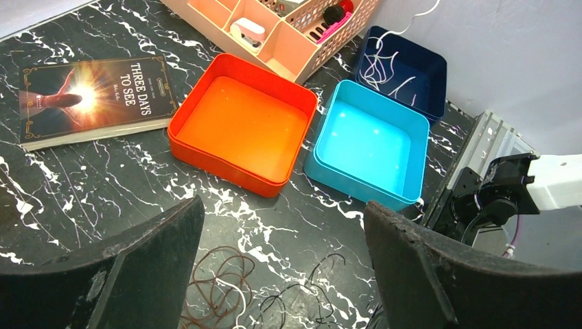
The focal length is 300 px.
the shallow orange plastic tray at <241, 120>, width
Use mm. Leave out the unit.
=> 196
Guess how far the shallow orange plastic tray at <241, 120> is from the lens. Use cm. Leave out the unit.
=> 50.2
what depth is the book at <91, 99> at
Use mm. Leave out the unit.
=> 442
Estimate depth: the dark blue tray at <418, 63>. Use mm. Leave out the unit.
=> 658
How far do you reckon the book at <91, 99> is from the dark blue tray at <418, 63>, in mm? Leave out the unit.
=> 641
